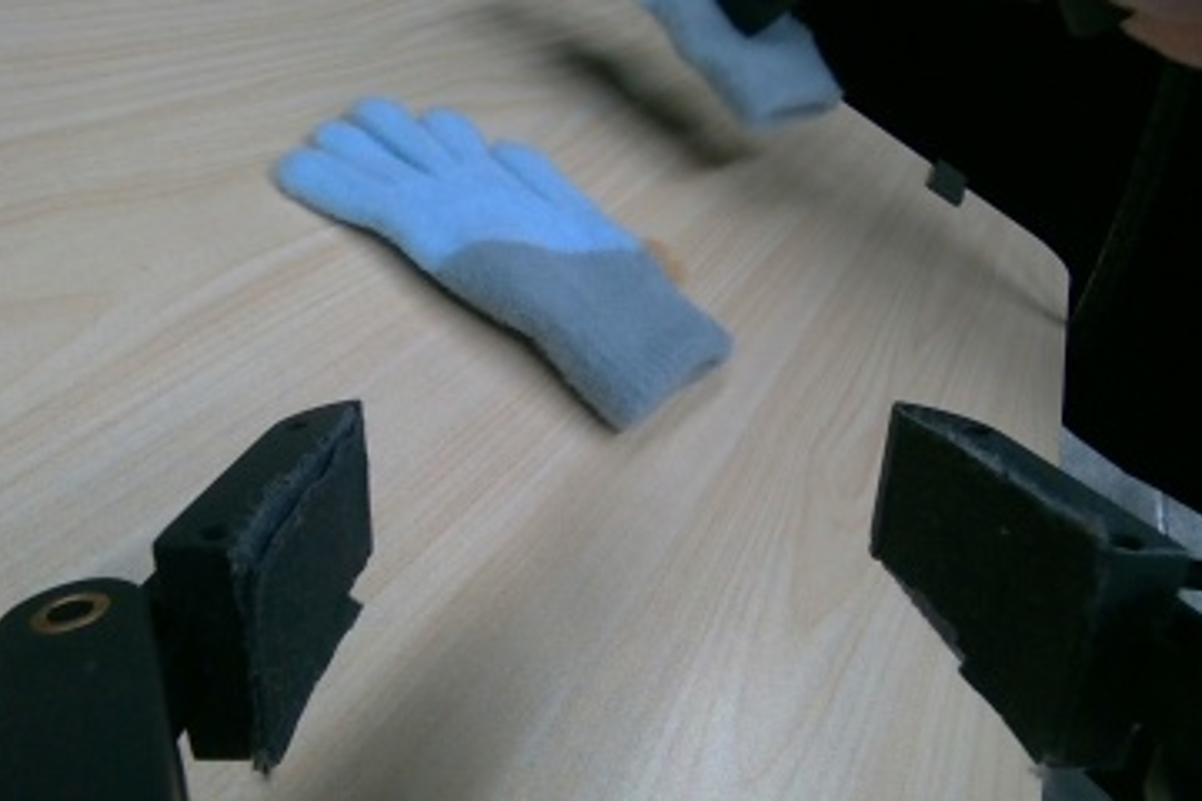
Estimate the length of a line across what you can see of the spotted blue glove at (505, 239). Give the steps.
Actual size ≈ 13.2 cm
Opposite edges: (339, 120), (697, 376)
Size in pixels = √((697 - 339)² + (376 - 120)²) = 440 px
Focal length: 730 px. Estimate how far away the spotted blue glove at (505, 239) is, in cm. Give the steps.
Depth = focal length × actual size / size in pixels = 730 × 13.2 / 440 = 21.9 cm
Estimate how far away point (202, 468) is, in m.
0.141
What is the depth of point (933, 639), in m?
0.187
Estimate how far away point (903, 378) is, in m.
0.262
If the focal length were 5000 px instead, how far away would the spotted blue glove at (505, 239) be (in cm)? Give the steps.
Depth = focal length × actual size / size in pixels = 5000 × 13.2 / 440 = 150.0 cm
